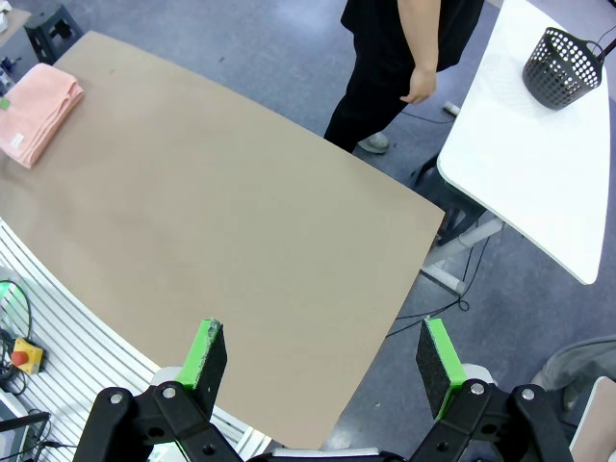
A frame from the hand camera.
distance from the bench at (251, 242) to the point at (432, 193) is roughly 99 cm
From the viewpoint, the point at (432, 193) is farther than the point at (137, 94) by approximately 66 cm.
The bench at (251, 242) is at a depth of 69 cm.
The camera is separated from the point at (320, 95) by 184 cm.
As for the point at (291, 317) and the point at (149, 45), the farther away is the point at (149, 45).
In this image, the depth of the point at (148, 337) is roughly 62 cm.
